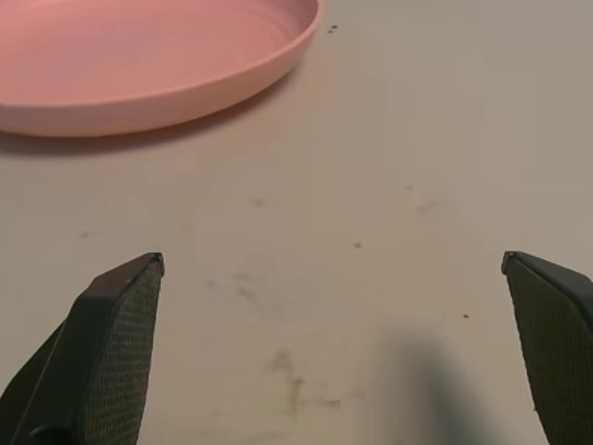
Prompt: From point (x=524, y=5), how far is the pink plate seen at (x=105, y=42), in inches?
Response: 9.0 in

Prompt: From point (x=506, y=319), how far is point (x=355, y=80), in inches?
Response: 5.7 in

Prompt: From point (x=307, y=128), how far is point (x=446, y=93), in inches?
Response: 2.7 in

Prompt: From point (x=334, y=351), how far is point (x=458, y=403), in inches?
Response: 1.3 in

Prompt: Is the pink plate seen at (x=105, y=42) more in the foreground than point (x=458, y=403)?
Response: nope

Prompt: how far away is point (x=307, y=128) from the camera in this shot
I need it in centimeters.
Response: 24.2 cm

